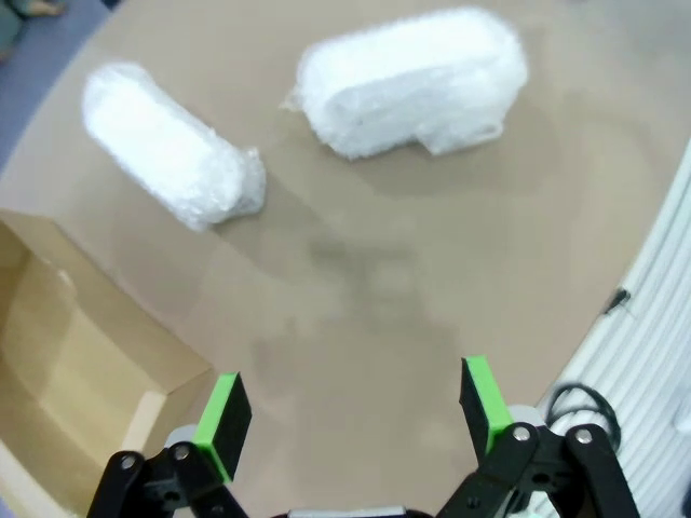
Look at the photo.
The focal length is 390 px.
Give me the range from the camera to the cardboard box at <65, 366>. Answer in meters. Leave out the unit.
0.32
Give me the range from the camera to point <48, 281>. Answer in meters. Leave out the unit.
0.32
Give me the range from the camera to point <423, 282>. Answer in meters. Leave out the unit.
0.31
